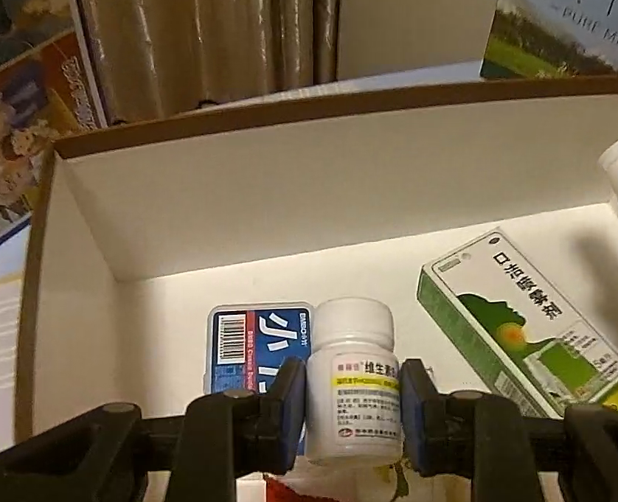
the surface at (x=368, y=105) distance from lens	9.7 in
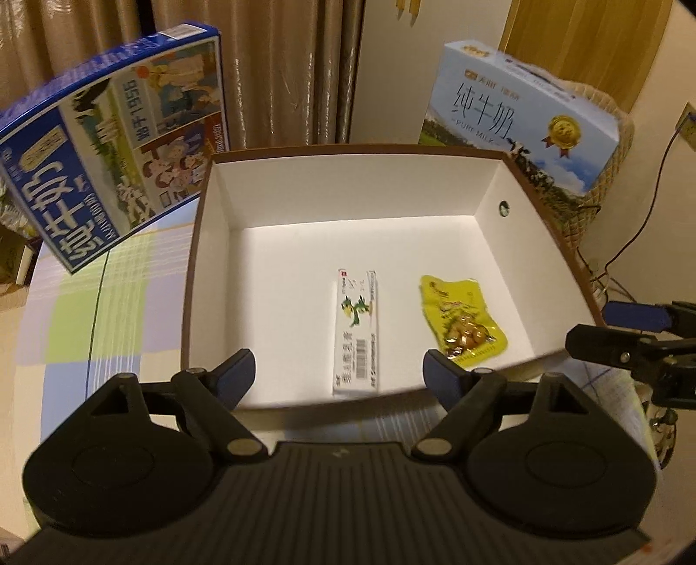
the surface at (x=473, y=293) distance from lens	14.1 in
